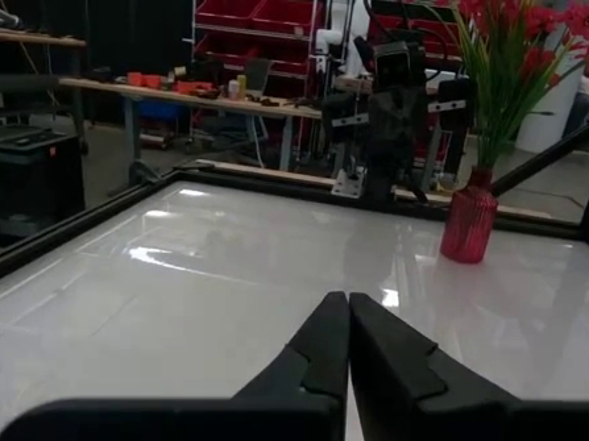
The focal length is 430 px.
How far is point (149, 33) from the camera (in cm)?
397.1
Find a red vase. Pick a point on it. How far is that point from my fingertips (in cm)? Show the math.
Where the fingertips would meet: at (352, 315), depth ≈ 11.0 cm
Red vase: at (472, 216), depth ≈ 56.9 cm
Forward = object depth - fingertip depth = 56.9 - 11.0 = 45.9 cm
Right of the fingertips ≈ 20.3 cm
Down from the fingertips ≈ -5.2 cm
Total distance = √(forward² + right² + down²) = √(45.9² + 20.3² + (-5.2)²) = 50.5 cm
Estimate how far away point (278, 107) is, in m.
2.81
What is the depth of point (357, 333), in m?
0.09
